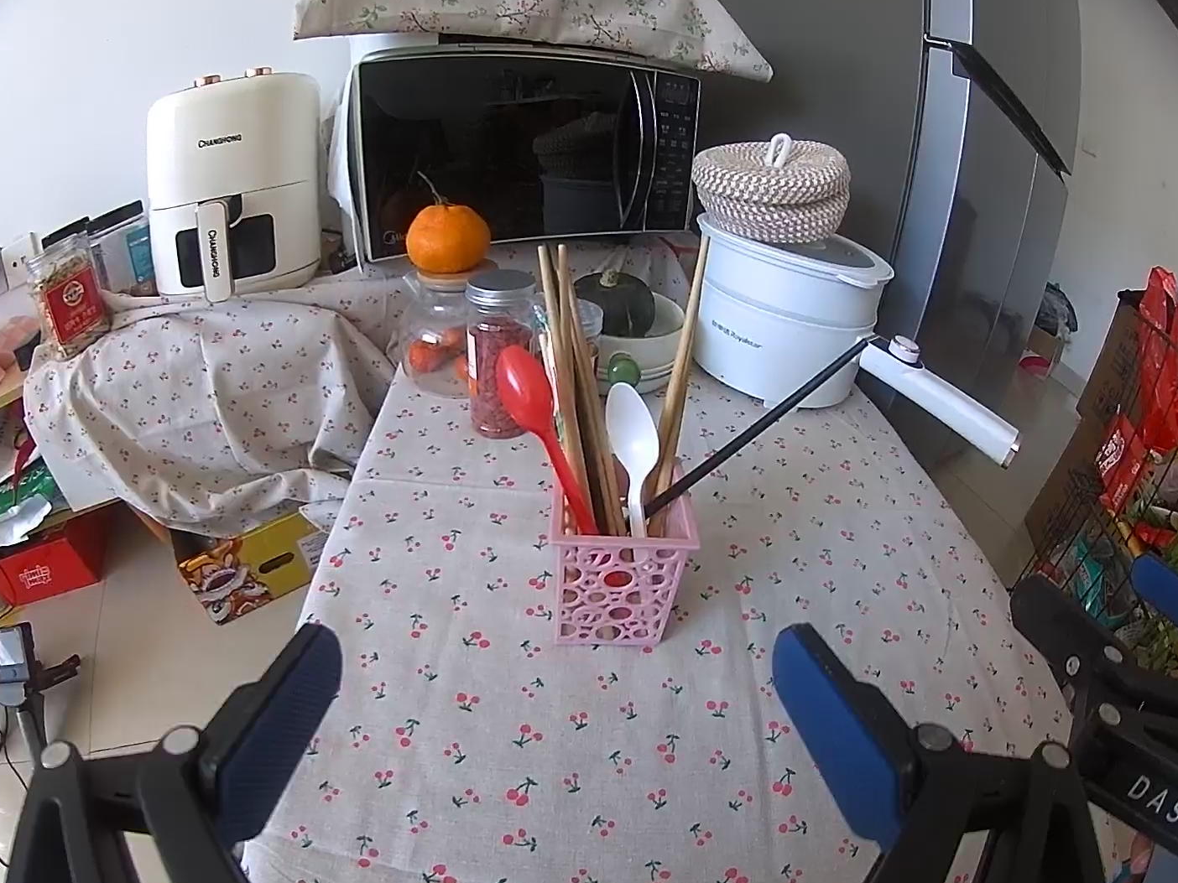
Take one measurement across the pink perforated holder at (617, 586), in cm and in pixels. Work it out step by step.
Actual span ~ 6.5 cm
Edge pixels: (555, 564), (684, 568)
Apparent span = sqrt((684 - 555)**2 + (568 - 564)**2) = 129 px
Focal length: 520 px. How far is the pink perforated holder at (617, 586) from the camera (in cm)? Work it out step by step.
Distance from the camera = focal length * actual span / apparent span = 520 * 6.5 / 129 = 26.2 cm
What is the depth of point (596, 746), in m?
0.249
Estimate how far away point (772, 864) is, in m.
0.191
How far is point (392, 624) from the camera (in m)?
0.304
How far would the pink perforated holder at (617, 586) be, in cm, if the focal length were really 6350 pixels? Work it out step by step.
Distance from the camera = focal length * actual span / apparent span = 6350 * 6.5 / 129 = 320.0 cm
